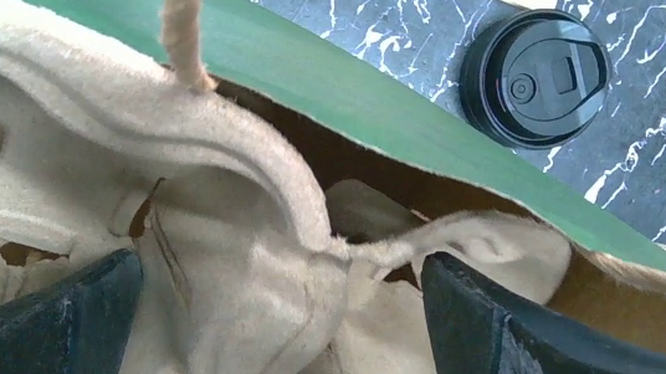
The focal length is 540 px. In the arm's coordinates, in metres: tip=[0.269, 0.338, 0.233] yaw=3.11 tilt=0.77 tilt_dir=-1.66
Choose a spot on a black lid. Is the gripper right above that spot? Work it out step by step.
Black lid: pixel (536, 67)
Where the gripper would land: (276, 261)
Offset right in the image ≈ 0.162 m
Offset up in the image ≈ 0.077 m
Image right, in the arm's axes = (cos(yaw), sin(yaw)) = (cos(3.11), sin(3.11)) = (-1.000, 0.032)
Image up, in the arm's axes = (-sin(yaw), cos(yaw)) = (-0.032, -1.000)
Move = offset right * image right + offset up * image up = 0.162 * (-1.000, 0.032) + 0.077 * (-0.032, -1.000) = (-0.164, -0.072) m
Goal = tip + move = (0.269, 0.338) + (-0.164, -0.072) = (0.105, 0.266) m
Length of the move = sqrt((-0.164)^2 + (-0.072)^2) = 0.179 m
Lined up (within 0.02 m)? 0.179 >= 0.02, so no
